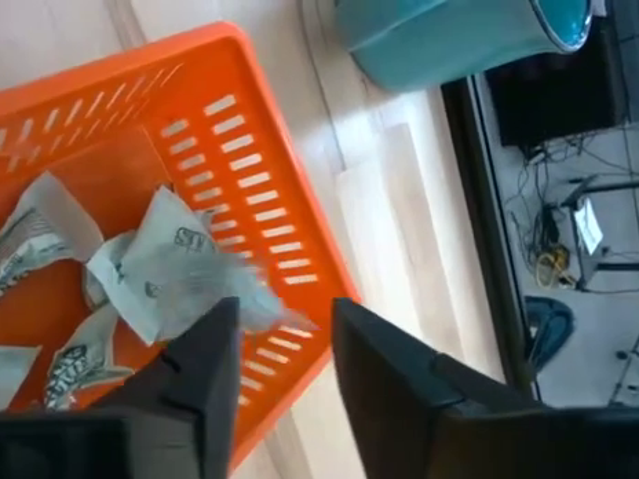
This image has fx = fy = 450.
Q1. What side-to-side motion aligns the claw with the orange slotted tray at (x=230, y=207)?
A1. 0.019 m to the left

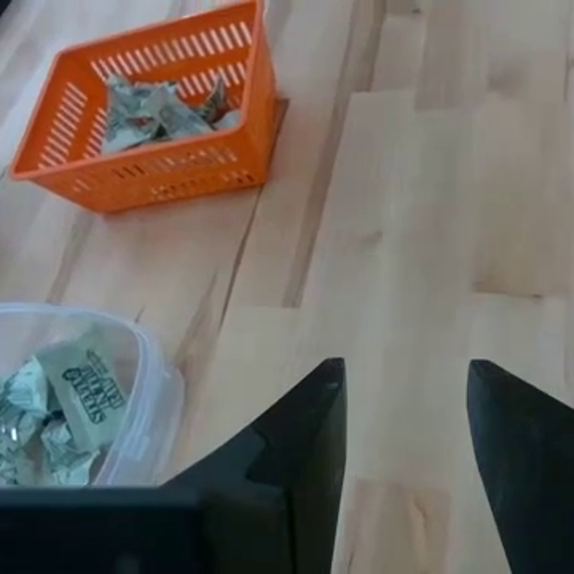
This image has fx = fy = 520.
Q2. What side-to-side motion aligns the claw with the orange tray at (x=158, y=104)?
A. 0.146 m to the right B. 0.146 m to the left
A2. B

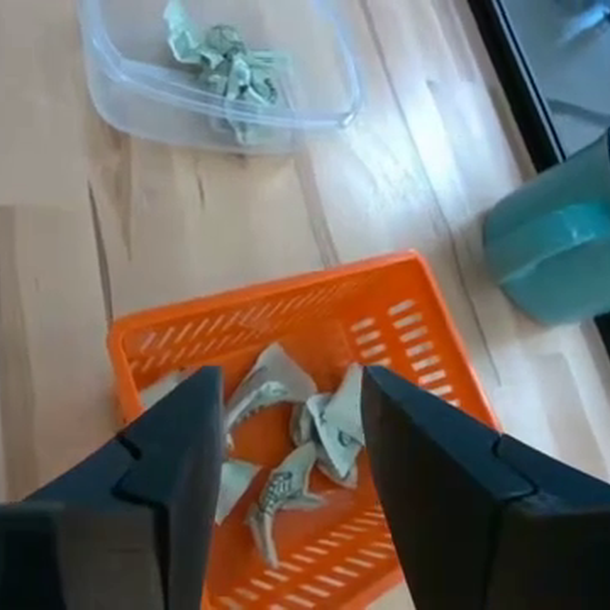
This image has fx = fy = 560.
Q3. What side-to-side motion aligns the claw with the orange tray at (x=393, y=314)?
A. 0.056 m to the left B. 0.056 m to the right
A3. B

